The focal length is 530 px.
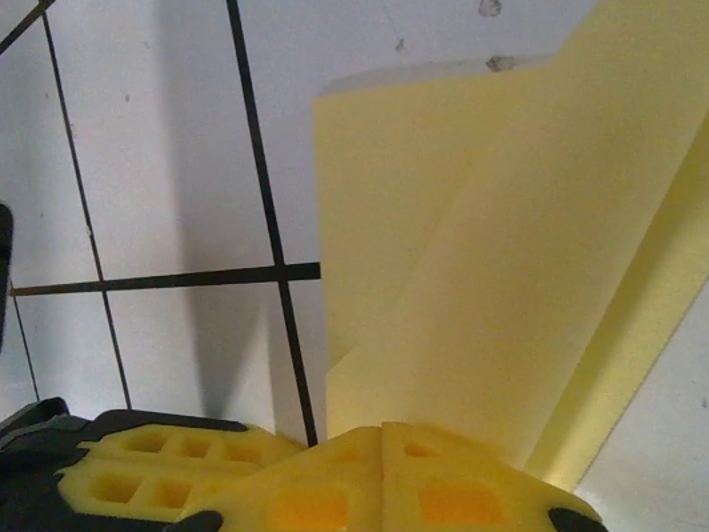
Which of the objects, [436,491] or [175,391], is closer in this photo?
[436,491]

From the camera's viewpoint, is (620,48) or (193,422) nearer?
(620,48)

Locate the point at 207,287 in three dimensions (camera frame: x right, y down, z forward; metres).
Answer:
(-0.042, 0.006, 0.152)

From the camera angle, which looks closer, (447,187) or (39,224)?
(447,187)

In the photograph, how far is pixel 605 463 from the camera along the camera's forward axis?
0.09 metres

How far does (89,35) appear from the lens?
16.7 centimetres

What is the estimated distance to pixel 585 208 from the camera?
0.08 metres

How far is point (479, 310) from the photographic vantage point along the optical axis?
0.298ft

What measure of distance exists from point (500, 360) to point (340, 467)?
0.108ft

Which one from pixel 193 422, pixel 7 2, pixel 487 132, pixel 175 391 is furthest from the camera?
pixel 7 2

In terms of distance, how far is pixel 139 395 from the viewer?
0.19m

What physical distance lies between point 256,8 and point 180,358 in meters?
0.11

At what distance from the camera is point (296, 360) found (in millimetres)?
132

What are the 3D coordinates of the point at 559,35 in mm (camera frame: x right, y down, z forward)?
(31, -35, 78)

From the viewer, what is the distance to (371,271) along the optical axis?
0.364 feet

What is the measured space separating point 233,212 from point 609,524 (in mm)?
106

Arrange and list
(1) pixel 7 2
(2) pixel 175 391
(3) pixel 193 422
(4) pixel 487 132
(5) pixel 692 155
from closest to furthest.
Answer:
(5) pixel 692 155 < (4) pixel 487 132 < (3) pixel 193 422 < (2) pixel 175 391 < (1) pixel 7 2

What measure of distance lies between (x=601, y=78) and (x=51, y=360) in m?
0.26

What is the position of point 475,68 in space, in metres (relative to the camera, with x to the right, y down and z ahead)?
(0.020, -0.033, 0.088)

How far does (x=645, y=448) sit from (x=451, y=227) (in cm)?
4.7

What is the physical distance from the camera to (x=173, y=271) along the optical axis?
0.16 metres

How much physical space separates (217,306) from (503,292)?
0.293ft

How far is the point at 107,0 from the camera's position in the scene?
0.515 ft
